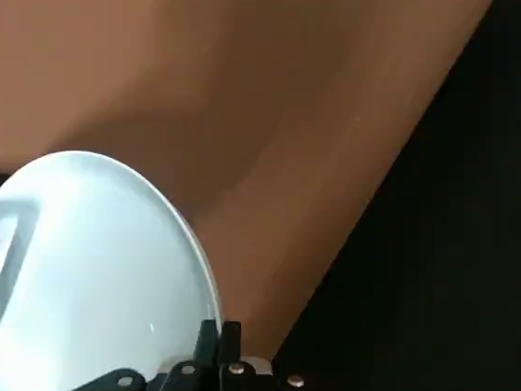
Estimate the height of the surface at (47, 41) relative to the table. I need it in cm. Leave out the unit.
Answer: 0.0
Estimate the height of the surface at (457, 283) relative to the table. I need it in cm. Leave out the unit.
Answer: 17.7
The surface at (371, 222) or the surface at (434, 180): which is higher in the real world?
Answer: surface at (434, 180)
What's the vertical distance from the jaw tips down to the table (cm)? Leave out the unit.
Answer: 18.1
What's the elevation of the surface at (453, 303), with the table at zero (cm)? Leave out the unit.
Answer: 18.8
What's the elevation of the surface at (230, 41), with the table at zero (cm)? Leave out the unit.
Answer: 0.0
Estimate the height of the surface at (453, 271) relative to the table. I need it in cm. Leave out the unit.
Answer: 16.4
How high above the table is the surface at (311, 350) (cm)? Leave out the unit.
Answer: 6.0
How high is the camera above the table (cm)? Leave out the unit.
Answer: 25.4
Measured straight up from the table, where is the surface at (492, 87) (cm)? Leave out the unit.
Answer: 6.8
